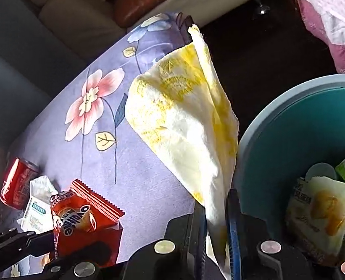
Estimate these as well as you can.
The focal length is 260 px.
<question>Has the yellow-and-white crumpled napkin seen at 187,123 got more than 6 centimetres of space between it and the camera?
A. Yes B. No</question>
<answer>A</answer>
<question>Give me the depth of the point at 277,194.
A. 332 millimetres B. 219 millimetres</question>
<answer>A</answer>
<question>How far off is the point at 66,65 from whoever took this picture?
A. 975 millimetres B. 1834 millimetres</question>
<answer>A</answer>
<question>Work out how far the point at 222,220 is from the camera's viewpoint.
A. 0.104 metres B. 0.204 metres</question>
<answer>A</answer>
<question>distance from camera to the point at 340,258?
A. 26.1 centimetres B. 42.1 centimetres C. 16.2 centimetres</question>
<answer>A</answer>
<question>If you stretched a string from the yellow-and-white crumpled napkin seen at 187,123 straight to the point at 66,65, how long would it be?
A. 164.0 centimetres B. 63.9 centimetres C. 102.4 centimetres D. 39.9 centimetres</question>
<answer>C</answer>
